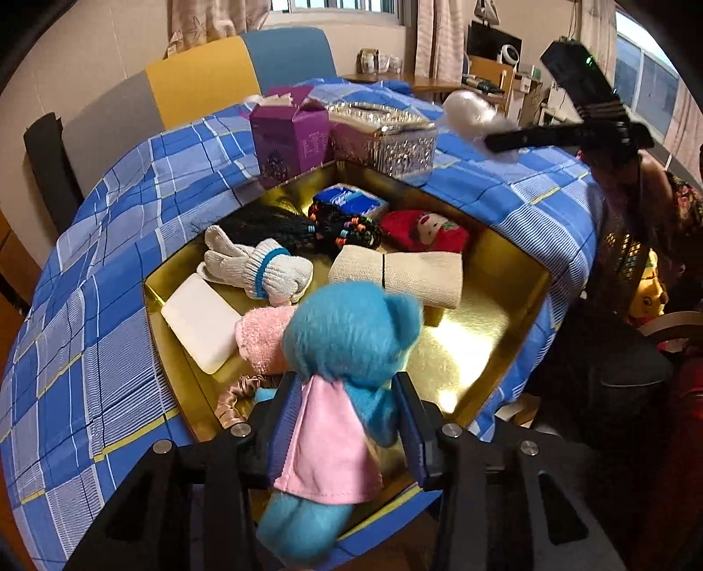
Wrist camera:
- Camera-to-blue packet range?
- I'd say 279 millimeters.
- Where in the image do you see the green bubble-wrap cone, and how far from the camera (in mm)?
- This image doesn't seem to have a green bubble-wrap cone in it.
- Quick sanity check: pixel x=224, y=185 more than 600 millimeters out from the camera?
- no
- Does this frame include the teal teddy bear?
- yes
